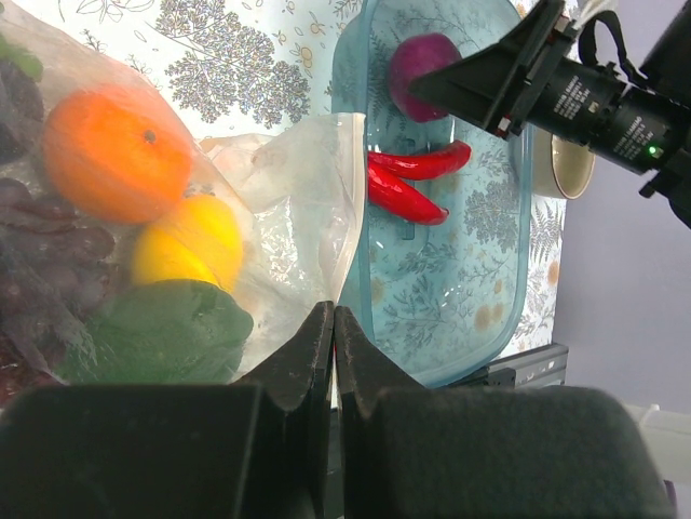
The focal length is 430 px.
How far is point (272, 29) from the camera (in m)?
0.334
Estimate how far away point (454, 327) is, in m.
0.537
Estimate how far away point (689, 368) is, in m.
0.634
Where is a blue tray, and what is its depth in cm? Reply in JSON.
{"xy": [435, 294], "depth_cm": 50.5}
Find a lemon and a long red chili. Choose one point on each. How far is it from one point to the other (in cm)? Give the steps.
Lemon: at (195, 242), depth: about 25.5 cm
Long red chili: at (396, 197), depth: about 39.4 cm
Offset across the image: about 14.9 cm
Depth offset = 39.4 - 25.5 = 13.9 cm
Total distance = sqrt(offset across the image^2 + depth offset^2) = sqrt(14.9^2 + 13.9^2) = 20.4 cm
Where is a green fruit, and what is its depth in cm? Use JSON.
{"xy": [174, 330], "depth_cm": 22.6}
